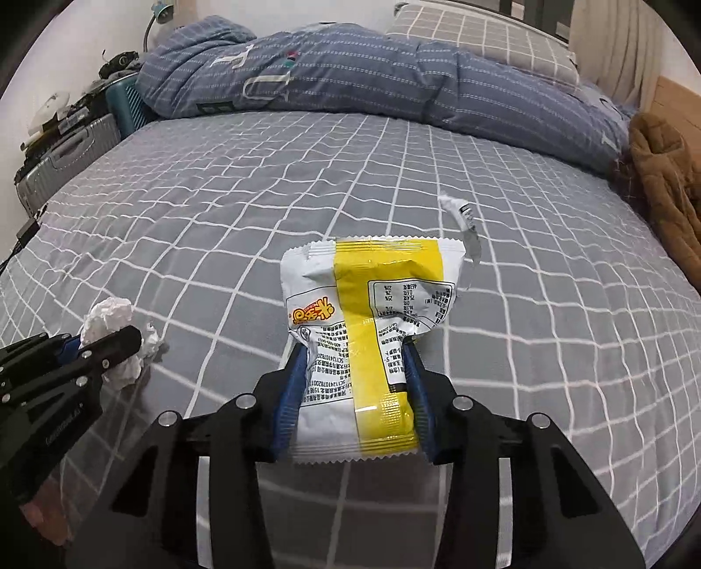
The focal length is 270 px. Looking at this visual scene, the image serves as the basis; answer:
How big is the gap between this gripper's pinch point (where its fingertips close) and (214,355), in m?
0.094

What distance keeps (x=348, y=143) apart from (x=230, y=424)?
45.1cm

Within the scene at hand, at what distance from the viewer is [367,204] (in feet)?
0.881

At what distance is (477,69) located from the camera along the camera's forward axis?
1.384 feet

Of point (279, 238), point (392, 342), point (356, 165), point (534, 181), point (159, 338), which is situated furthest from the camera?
point (534, 181)

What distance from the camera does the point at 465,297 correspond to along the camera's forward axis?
0.618ft

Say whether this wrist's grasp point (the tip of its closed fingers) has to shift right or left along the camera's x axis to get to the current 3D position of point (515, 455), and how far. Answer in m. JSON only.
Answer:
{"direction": "right", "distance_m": 0.046}

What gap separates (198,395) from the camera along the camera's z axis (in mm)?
132

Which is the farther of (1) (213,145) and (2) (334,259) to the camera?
(1) (213,145)

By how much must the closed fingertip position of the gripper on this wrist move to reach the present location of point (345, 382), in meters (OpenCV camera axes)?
(-0.006, 0.001, -0.029)

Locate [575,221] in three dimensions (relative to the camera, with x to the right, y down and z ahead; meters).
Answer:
(0.324, -0.095, 0.297)

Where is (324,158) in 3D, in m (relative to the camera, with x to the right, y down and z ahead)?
(-0.046, -0.184, 0.359)

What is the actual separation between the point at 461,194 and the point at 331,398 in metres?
0.297

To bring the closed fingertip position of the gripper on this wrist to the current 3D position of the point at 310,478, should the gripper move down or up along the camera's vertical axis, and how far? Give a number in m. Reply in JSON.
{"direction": "down", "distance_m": 0.060}

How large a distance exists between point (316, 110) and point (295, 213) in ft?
1.596

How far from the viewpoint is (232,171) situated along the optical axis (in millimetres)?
327

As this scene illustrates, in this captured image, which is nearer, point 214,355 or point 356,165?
point 214,355

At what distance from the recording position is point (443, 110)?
0.502 metres

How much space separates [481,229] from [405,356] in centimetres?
20.2

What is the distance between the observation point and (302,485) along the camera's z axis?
4.16 inches

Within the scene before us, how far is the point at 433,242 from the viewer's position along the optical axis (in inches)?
4.62

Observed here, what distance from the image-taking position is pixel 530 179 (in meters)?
0.390

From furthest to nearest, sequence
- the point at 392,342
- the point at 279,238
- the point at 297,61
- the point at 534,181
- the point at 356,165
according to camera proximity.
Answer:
the point at 297,61, the point at 534,181, the point at 356,165, the point at 279,238, the point at 392,342

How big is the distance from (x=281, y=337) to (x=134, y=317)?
13.3 cm

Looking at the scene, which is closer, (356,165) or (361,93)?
(356,165)

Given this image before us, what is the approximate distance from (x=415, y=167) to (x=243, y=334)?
319 mm

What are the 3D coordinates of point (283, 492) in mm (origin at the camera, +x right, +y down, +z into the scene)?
(-36, 103, 102)
